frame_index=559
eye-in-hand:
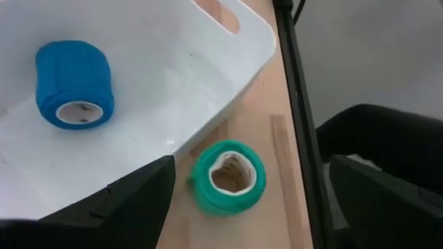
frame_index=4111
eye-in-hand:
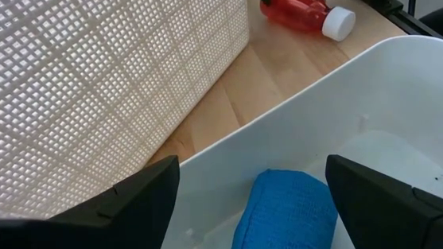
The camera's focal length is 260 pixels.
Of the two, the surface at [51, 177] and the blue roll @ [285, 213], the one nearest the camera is the blue roll @ [285, 213].
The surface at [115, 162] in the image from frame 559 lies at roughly 0.212 m from the camera.
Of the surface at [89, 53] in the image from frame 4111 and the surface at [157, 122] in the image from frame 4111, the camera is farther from the surface at [157, 122] in the image from frame 4111.
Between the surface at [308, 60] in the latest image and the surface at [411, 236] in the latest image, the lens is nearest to the surface at [411, 236] in the latest image.
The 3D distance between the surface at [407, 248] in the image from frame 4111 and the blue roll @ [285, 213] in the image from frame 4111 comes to 0.073 m.
